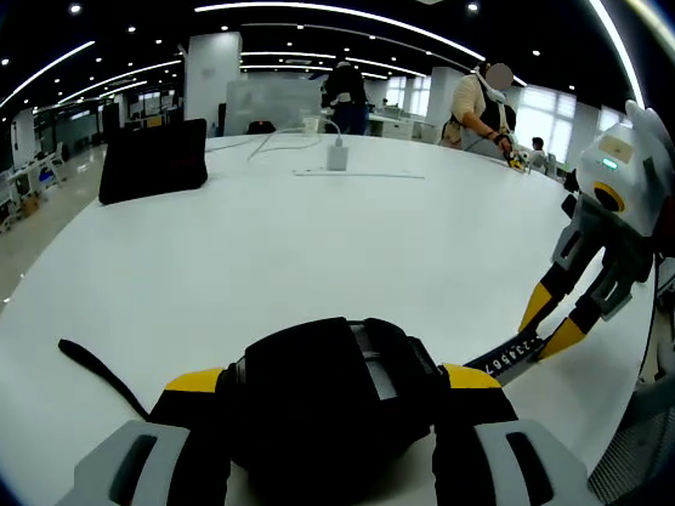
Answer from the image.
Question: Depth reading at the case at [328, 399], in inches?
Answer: About 2.5 inches

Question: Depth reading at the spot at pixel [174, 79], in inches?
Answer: About 147.0 inches

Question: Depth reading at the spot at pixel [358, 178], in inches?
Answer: About 19.9 inches

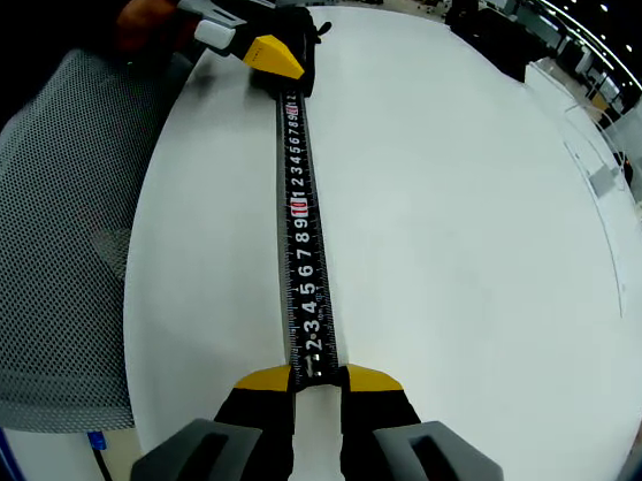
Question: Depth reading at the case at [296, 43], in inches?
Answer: About 6.3 inches

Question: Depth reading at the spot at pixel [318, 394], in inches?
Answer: About 4.7 inches

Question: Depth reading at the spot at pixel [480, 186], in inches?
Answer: About 6.8 inches

